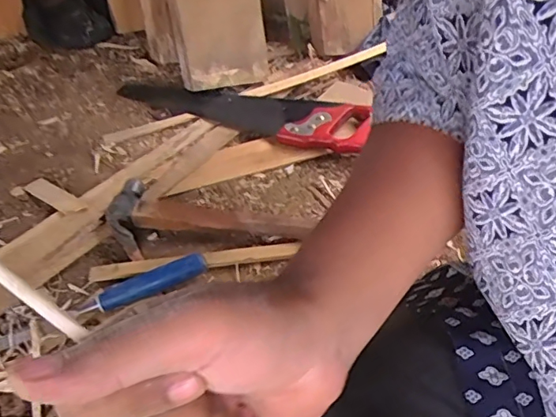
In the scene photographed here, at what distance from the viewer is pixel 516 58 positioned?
20.3cm

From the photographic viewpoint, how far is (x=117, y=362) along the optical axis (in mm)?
183

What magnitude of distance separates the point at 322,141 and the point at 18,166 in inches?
15.51

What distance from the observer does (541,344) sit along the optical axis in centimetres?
23.9

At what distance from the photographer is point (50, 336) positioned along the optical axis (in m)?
0.532

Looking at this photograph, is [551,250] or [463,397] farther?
[463,397]

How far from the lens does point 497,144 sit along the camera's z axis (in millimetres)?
228

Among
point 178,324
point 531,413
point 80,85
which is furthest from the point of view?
point 80,85

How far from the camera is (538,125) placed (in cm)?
21.2

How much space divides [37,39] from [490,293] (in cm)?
91.5

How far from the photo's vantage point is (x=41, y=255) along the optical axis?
59.1cm

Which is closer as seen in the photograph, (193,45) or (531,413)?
(531,413)

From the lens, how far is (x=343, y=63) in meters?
0.826

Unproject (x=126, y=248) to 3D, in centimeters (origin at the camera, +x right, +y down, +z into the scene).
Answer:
(-16.8, 4.5, 60.3)

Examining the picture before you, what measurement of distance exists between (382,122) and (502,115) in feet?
0.394

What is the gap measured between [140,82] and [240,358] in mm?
729

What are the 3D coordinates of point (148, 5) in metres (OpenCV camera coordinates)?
(-0.205, -0.325, 0.863)

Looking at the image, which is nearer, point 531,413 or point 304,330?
point 304,330

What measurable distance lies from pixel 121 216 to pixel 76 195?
0.096m

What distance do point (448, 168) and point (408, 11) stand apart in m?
0.102

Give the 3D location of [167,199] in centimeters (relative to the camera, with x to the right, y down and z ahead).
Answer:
(-13.4, -1.1, 65.5)

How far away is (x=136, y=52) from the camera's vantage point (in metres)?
0.910

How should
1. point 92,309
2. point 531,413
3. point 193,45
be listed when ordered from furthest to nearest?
point 193,45
point 92,309
point 531,413
